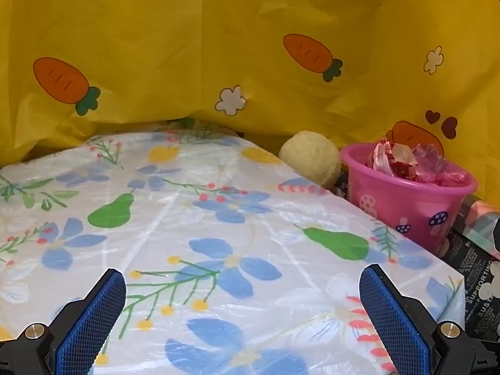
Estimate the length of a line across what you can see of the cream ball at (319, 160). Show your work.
Physical size ≈ 13.4 cm
Edges: (289, 139), (339, 174)
Size in pixels = √((339 − 289)² + (174 − 139)²) = 61 px
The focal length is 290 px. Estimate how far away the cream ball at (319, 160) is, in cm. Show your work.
Distance from the camera = focal length × physical size ÷ size in pixels = 290 × 13.4 ÷ 61 = 63.7 cm
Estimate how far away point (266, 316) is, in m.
0.229
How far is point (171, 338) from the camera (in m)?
0.201
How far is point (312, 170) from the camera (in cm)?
58.2
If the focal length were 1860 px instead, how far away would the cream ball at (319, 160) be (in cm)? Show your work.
Distance from the camera = focal length × physical size ÷ size in pixels = 1860 × 13.4 ÷ 61 = 408.6 cm
